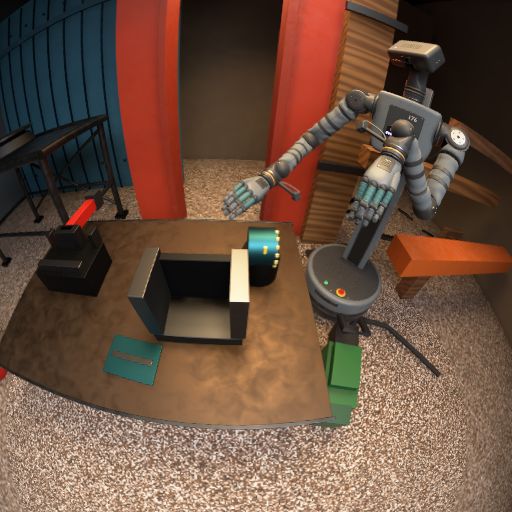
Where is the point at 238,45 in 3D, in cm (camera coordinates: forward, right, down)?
(166.5, -18.3, -220.2)

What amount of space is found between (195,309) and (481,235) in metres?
2.52

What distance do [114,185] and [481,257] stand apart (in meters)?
2.61

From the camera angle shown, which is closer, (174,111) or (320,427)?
(320,427)

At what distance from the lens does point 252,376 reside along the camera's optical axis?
573mm

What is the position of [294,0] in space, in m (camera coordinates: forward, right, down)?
(0.564, 0.179, -1.187)

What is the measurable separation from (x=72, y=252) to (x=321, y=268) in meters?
1.16

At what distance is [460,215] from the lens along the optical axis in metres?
1.71

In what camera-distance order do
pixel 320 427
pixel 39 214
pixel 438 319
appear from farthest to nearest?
pixel 39 214 > pixel 438 319 > pixel 320 427

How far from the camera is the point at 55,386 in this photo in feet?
1.41

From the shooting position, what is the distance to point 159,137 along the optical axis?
1097mm

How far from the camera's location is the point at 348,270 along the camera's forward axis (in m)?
1.17

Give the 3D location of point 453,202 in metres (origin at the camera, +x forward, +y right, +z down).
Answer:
(1.799, 2.170, -0.588)

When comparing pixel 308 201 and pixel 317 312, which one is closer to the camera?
pixel 317 312

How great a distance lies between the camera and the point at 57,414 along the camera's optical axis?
2.022ft

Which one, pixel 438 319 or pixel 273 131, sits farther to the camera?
pixel 438 319

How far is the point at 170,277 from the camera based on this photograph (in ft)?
2.01

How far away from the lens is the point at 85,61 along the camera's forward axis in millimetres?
1073

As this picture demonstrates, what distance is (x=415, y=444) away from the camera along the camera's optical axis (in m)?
0.66

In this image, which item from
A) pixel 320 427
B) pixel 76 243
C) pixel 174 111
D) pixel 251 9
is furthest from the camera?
pixel 251 9

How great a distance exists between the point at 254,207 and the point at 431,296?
1614 mm

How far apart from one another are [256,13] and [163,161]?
2.01 meters

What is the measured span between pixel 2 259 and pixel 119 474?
1.99 metres
